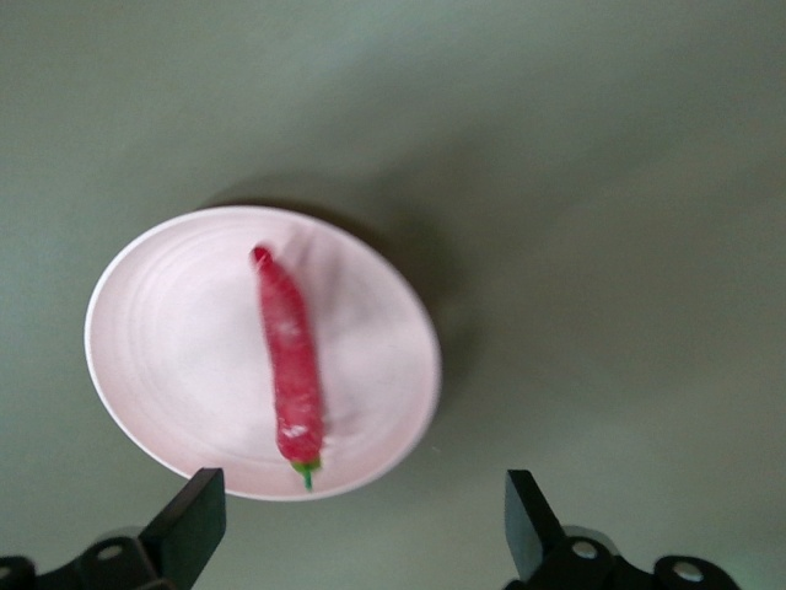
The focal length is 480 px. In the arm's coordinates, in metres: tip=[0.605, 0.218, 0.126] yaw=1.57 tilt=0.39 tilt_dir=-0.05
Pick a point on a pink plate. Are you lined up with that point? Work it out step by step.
Pink plate: pixel (176, 347)
Going straight down, the gripper lands at: (380, 313)
Gap right in the image: about -0.124 m
Gap up in the image: about -0.022 m
Image right, in the arm's axes = (cos(yaw), sin(yaw)) = (cos(1.57), sin(1.57)) = (0.001, 1.000)
Image up, in the arm's axes = (-sin(yaw), cos(yaw)) = (-1.000, 0.001)
Move = gap right * image right + gap up * image up = -0.124 * (0.001, 1.000) + (-0.022) * (-1.000, 0.001) = (0.022, -0.124) m
Goal = tip + move = (0.605, 0.218) + (0.022, -0.124) = (0.627, 0.094) m
Distance to move = sqrt(0.022^2 + (-0.124)^2) = 0.126 m
Lined up (within 0.02 m)? 0.126 >= 0.02, so no
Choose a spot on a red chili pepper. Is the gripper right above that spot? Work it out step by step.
Red chili pepper: pixel (285, 316)
Going straight down, the gripper lands at: (380, 313)
Gap right in the image: about -0.054 m
Gap up in the image: about -0.001 m
Image right, in the arm's axes = (cos(yaw), sin(yaw)) = (cos(1.57), sin(1.57)) = (0.001, 1.000)
Image up, in the arm's axes = (-sin(yaw), cos(yaw)) = (-1.000, 0.001)
Move = gap right * image right + gap up * image up = -0.054 * (0.001, 1.000) + (-0.001) * (-1.000, 0.001) = (0.001, -0.054) m
Goal = tip + move = (0.605, 0.218) + (0.001, -0.054) = (0.606, 0.164) m
Distance to move = sqrt(0.001^2 + (-0.054)^2) = 0.054 m
Lined up (within 0.02 m)? 0.054 >= 0.02, so no
